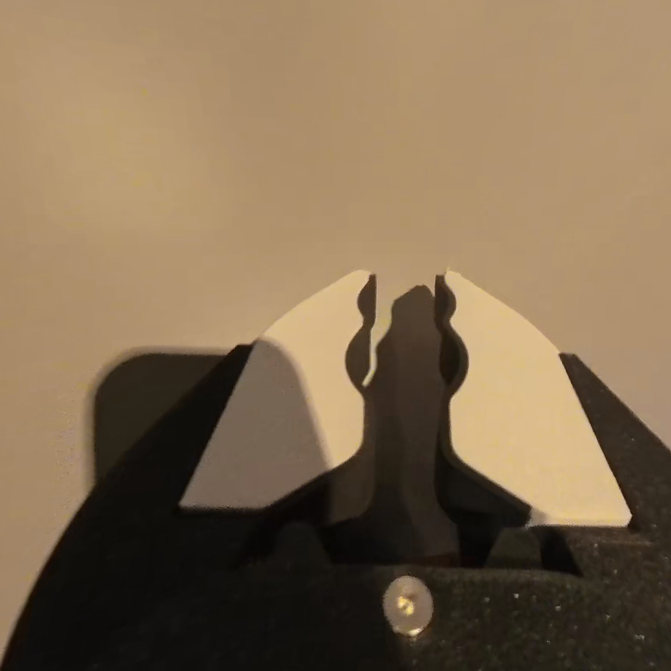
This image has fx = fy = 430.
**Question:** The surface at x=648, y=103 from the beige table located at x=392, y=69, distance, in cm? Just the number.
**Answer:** 13.1

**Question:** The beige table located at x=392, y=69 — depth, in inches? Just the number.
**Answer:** 6.8

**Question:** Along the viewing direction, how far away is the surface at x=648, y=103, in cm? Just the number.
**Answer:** 18.2

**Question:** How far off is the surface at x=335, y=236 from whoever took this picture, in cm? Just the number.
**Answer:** 15.7

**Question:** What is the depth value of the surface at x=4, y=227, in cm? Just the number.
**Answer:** 14.9

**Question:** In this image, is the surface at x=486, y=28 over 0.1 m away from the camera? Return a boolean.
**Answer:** True

